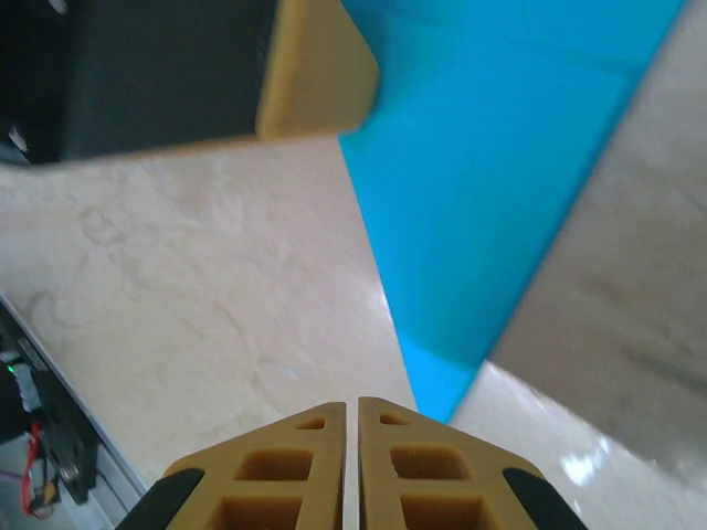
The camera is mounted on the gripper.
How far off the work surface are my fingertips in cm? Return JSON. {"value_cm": 3.5}
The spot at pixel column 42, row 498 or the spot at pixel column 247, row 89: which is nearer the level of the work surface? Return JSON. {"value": "spot at pixel column 42, row 498"}
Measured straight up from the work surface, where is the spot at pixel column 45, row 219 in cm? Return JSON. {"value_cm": 0.0}
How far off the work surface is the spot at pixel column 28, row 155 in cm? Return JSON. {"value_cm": 7.3}
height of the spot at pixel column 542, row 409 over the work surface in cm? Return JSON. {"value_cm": 0.0}
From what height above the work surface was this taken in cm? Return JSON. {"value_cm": 10.2}
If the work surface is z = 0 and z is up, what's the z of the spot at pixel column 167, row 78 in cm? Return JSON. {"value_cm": 5.6}
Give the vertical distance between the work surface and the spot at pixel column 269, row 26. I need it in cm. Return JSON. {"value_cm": 4.1}
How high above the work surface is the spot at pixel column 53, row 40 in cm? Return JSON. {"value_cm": 6.7}
